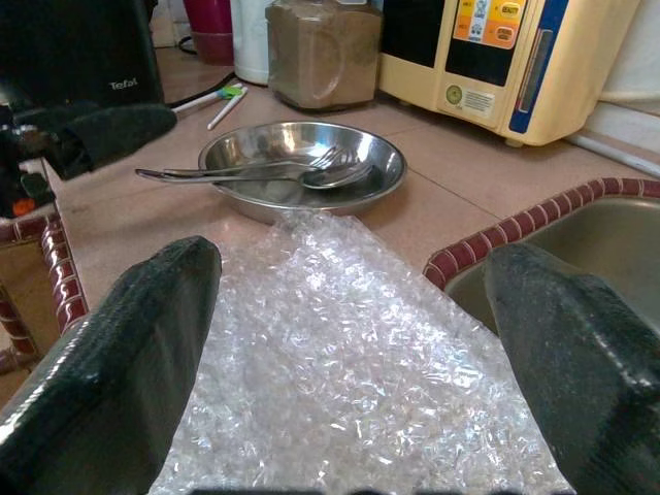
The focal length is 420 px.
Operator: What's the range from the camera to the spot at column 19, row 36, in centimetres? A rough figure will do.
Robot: 34 centimetres
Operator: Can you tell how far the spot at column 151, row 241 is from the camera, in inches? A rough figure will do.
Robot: 11 inches
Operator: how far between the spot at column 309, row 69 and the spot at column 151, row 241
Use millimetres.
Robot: 276 millimetres
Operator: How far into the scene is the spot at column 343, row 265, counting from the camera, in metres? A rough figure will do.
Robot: 0.21 metres
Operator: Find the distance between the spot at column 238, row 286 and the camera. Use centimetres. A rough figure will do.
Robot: 21 centimetres
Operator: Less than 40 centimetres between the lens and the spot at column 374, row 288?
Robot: yep
